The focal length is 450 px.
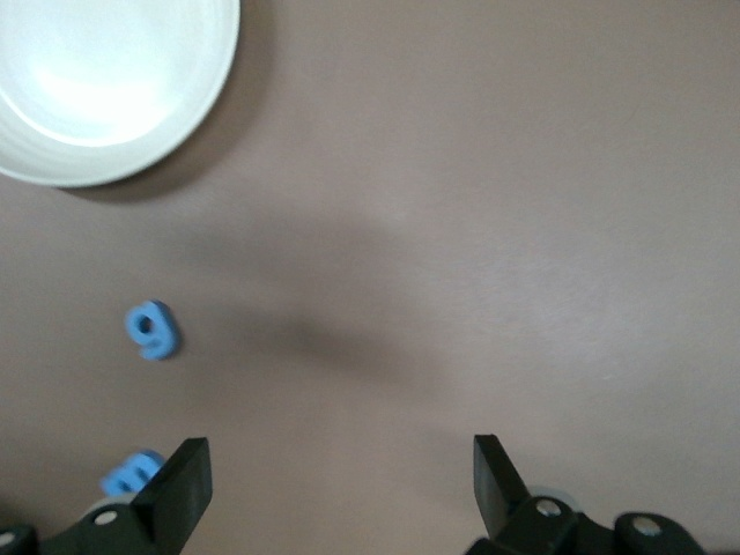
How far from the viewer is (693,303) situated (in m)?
0.266

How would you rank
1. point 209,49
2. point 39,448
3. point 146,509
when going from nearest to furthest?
point 146,509
point 209,49
point 39,448

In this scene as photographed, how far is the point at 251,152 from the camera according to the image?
27.2 cm

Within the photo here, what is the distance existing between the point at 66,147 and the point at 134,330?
11.8 cm

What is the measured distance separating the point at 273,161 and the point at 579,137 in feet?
0.605

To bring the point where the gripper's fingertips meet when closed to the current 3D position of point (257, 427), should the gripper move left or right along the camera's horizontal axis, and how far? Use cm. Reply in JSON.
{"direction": "left", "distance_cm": 6.1}

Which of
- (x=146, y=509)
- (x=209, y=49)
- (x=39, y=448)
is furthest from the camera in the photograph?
(x=39, y=448)

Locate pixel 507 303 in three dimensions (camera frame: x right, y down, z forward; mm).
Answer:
(81, 15, 270)

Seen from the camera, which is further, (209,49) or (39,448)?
(39,448)

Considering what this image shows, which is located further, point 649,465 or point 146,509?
point 649,465

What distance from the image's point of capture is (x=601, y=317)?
0.881 feet

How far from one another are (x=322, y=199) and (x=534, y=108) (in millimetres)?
138

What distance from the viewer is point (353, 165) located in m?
0.270

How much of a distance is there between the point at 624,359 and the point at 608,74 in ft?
0.559

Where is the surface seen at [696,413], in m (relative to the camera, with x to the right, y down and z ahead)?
(0.196, 0.081, 0.269)

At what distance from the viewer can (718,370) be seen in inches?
10.52

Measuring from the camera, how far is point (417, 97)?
0.268m

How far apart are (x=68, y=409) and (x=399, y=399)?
0.210 metres

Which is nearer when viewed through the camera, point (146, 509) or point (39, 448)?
point (146, 509)

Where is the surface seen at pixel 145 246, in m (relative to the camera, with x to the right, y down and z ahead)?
(-0.142, -0.020, 0.277)

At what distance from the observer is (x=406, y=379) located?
0.899 feet

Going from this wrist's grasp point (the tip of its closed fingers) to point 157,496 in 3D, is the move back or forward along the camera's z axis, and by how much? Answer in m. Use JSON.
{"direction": "back", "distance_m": 0.050}

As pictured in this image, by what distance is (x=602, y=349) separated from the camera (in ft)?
0.883

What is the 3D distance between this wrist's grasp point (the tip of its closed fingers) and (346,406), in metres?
0.114

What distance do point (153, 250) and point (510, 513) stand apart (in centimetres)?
25.0

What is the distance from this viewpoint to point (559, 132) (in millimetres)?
265

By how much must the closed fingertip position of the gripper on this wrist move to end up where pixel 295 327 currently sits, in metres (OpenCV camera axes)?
(-0.037, -0.030, 0.111)
